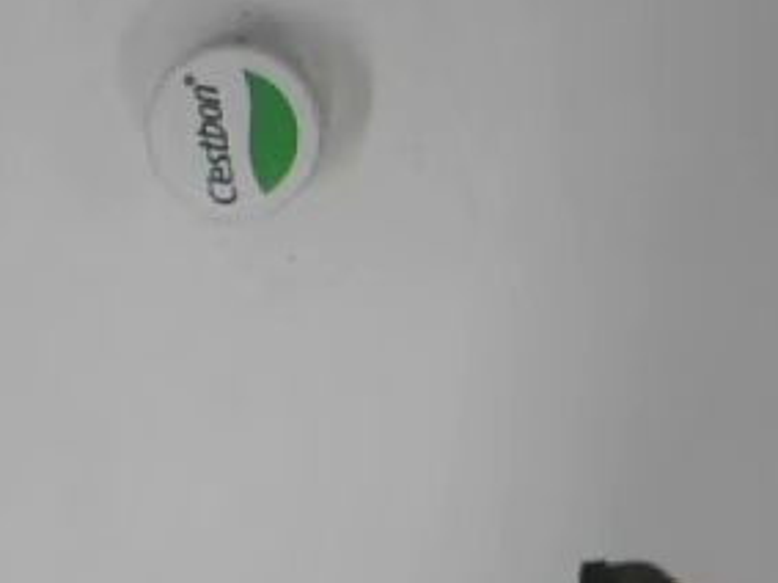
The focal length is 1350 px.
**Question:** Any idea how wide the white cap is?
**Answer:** My estimate is 1.2 inches.

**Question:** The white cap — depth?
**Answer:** 9.2 inches from the camera.

